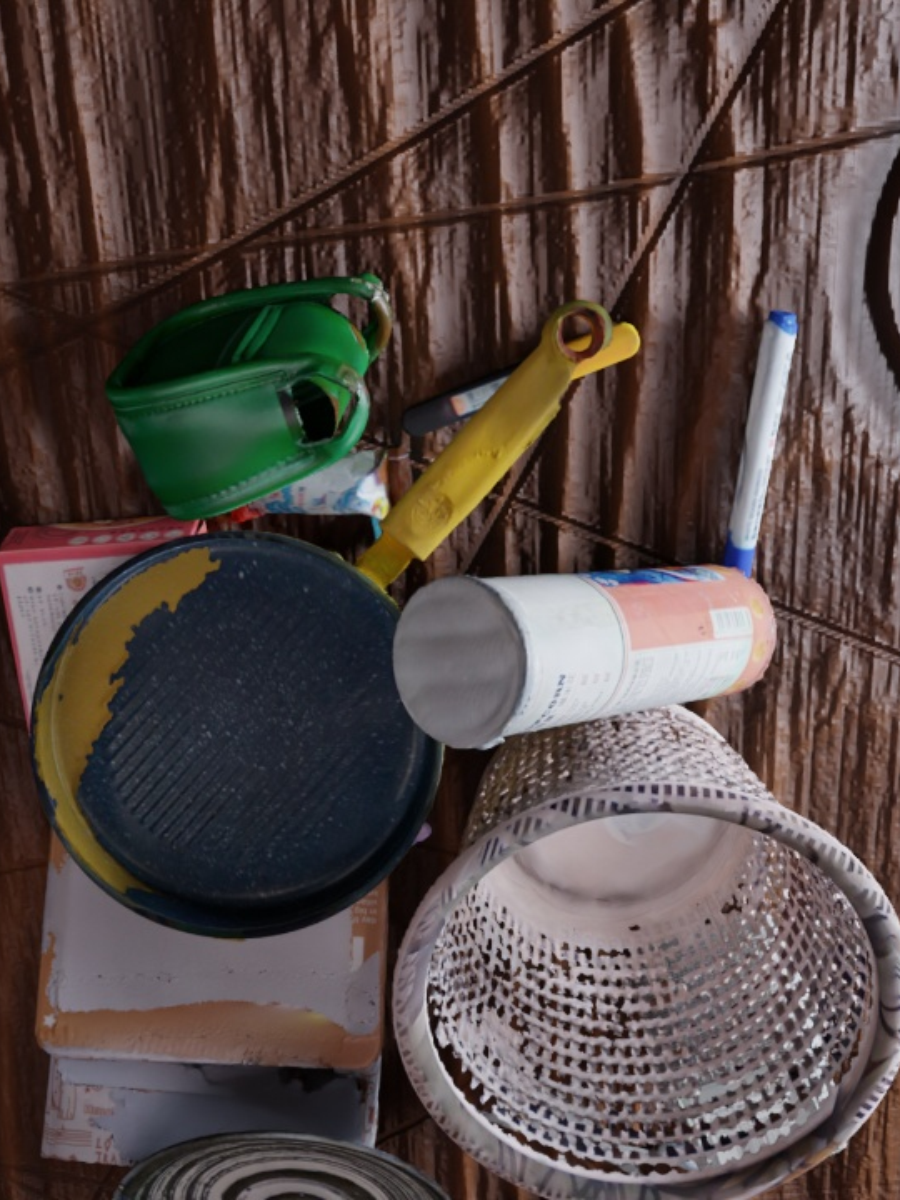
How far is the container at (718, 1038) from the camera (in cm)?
83.3
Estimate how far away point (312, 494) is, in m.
0.755
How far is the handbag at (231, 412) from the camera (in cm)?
70.2
